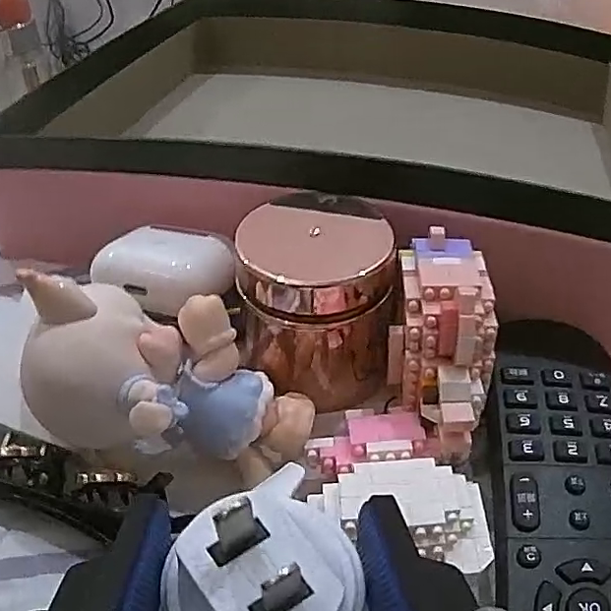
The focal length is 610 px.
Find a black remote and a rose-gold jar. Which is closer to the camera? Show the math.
Black remote: at (574, 559), depth ≈ 12.9 cm
Rose-gold jar: at (317, 258), depth ≈ 16.0 cm
Comparison: 12.9 < 16.0
Closer to the camera: black remote
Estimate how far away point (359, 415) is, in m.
0.164
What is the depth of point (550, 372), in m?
0.167
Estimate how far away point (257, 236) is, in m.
0.169
